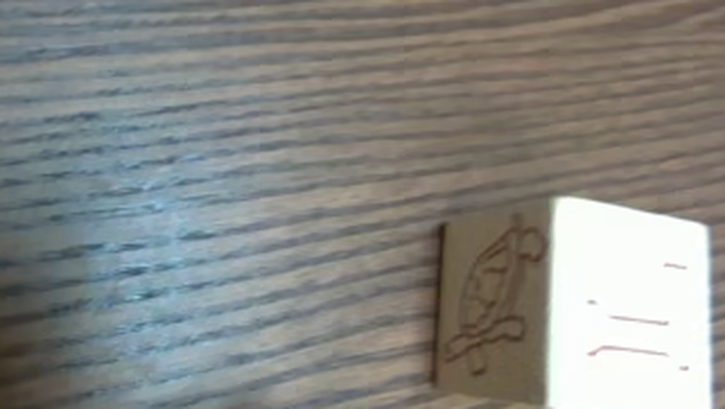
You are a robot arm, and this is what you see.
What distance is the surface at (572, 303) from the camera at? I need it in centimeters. 10.6 cm
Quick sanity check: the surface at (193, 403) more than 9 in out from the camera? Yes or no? no
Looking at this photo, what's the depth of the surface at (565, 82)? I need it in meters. 0.153 m
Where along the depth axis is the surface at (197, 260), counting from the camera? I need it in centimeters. 11.4 cm
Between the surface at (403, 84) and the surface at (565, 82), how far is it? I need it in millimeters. 37 mm
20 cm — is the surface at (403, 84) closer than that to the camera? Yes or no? yes
